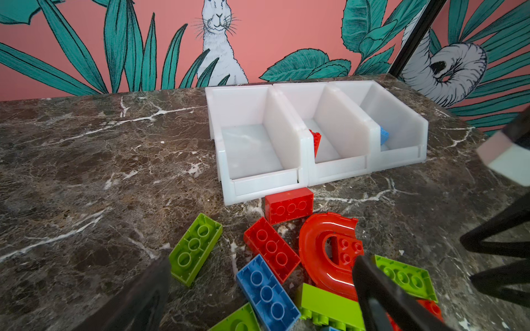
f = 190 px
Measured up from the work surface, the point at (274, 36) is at 3.6 inches.
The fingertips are 5.3 inches off the work surface.
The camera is 9.4 inches above the work surface.
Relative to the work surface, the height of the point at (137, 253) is 0.0 inches.
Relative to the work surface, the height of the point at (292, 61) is 1.3 inches.
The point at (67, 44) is 3.0 inches above the work surface.
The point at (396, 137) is 1.1 inches above the work surface.
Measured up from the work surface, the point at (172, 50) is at 2.5 inches.
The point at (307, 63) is 1.0 inches above the work surface.
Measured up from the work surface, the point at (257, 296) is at 0.7 inches.
